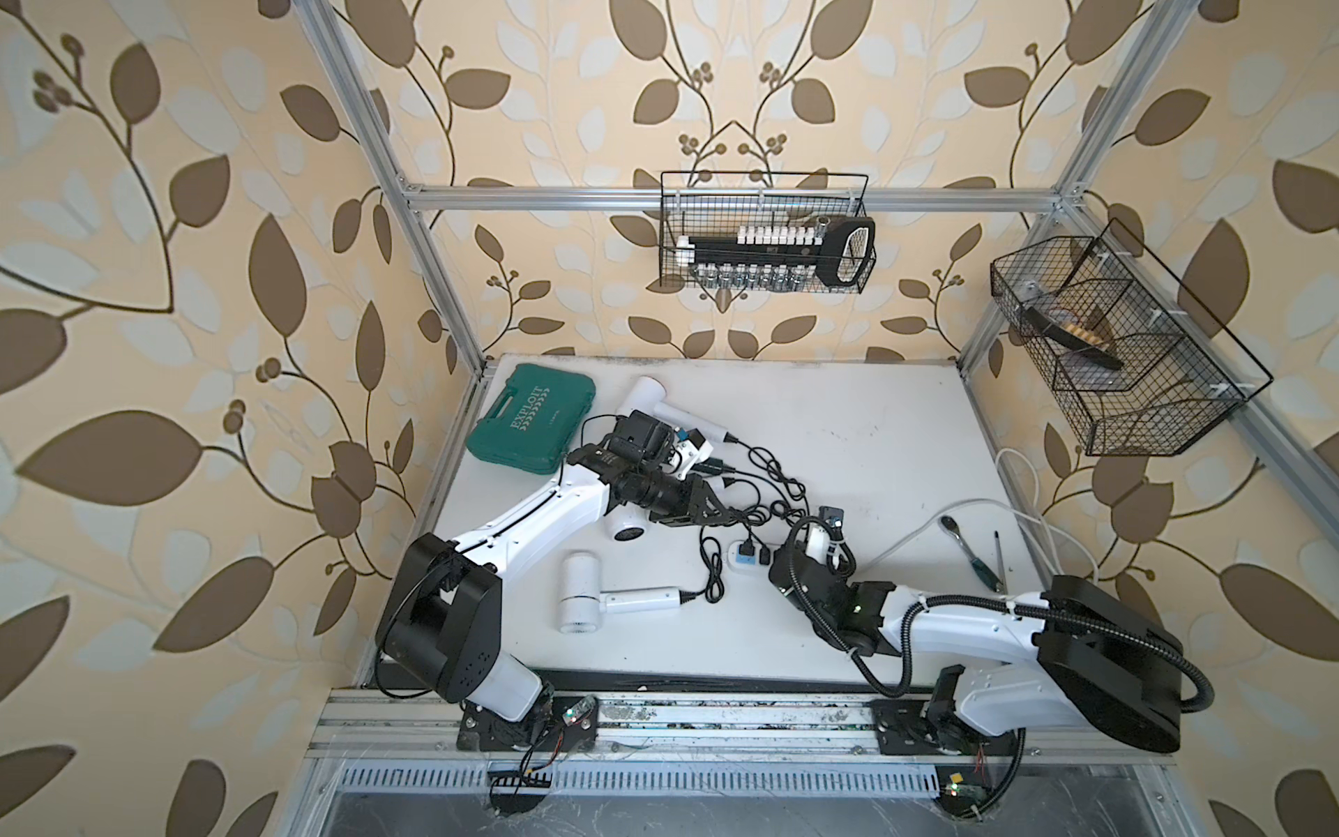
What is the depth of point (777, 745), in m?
0.742
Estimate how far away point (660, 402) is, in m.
1.108
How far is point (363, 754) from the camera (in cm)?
73.3
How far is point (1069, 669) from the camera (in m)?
0.424
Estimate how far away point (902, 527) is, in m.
0.957
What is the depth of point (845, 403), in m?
1.147
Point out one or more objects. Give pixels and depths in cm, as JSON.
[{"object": "black white socket set", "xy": [842, 252], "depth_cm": 85.7}, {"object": "black brush in basket", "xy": [1084, 340], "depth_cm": 76.2}, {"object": "green plastic tool case", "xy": [531, 420], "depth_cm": 105.6}]
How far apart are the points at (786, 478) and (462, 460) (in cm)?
67.0
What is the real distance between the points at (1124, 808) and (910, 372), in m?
0.829
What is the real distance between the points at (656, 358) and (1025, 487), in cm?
84.6
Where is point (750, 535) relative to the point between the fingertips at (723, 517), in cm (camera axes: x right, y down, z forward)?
4.9, 4.2, 6.4
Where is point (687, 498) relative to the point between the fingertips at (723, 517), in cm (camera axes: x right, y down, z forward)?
-5.5, -4.4, -8.1
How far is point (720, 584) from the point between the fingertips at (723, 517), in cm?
15.5
